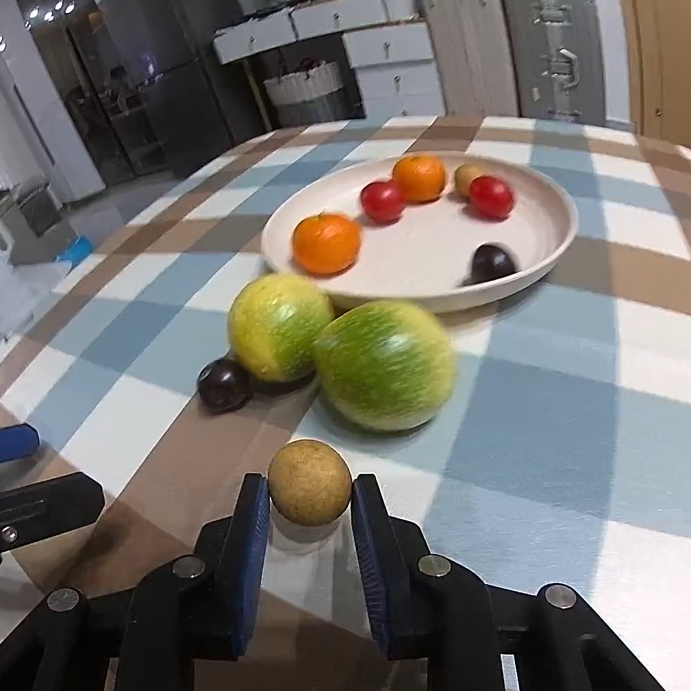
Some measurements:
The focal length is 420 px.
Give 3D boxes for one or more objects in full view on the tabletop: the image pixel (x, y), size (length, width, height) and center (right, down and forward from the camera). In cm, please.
1. yellow green lemon: [387, 366]; [4.7, 3.5, 4.6]; [1.7, 1.5, 15.6] cm

